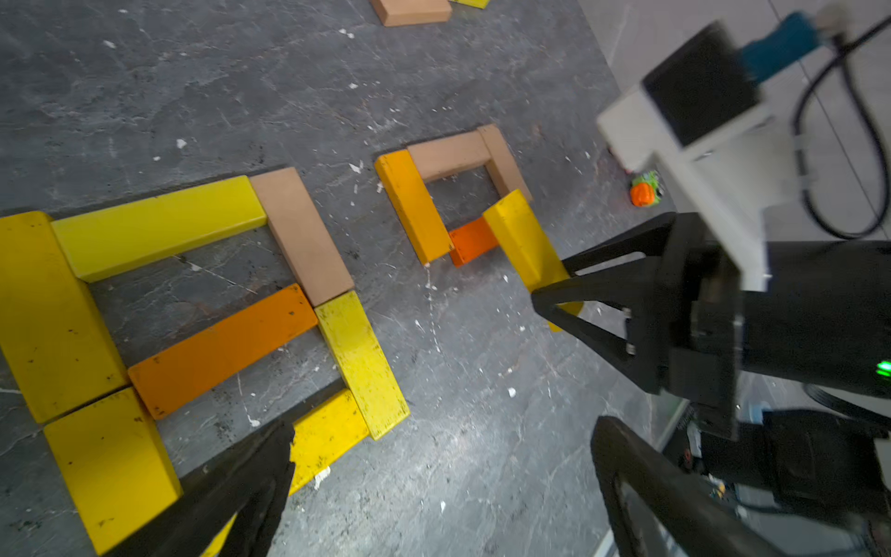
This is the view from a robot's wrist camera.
From the hand's current position, the orange block near column 199, row 362 is to the left.
To bring the jaws onto the yellow block near column 112, row 240 vertically in the wrist view, the gripper should travel 2.6 centimeters up.
To line up with the yellow block near column 112, row 240, the gripper must shift left.
For the fingertips to be even with the yellow block near column 112, row 240, the arm must advance 8.7 centimeters.
From the viewpoint of this photo, the yellow bar near column 345, row 326 is 20.7 centimeters away.
The horizontal offset in the image from the tool tip to the yellow bar near column 345, row 326 is 6.6 centimeters left.
